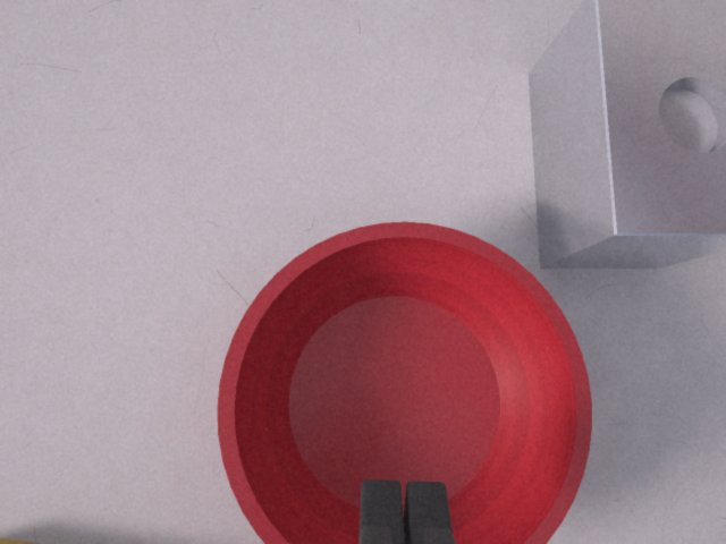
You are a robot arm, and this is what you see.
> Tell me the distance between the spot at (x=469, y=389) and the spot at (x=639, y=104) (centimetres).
8.4 cm
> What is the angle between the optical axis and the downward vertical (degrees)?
11 deg
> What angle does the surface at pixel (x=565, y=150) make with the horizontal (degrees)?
90 deg
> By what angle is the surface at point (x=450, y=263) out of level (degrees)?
63 deg
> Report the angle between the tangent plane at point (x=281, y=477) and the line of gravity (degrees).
33 deg
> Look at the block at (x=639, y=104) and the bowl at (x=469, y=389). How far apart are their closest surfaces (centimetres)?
1.4 cm
